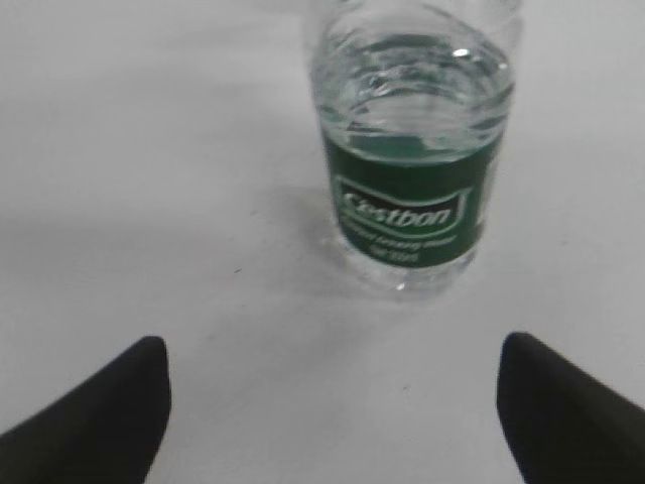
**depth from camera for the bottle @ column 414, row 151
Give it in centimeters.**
17 centimeters or so.

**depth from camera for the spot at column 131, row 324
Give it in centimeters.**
22 centimeters or so.

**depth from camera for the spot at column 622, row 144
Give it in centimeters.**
26 centimeters or so.

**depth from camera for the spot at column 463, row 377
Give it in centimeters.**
20 centimeters or so.

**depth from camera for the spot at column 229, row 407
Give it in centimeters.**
20 centimeters or so.

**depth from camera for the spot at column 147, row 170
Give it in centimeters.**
28 centimeters or so.

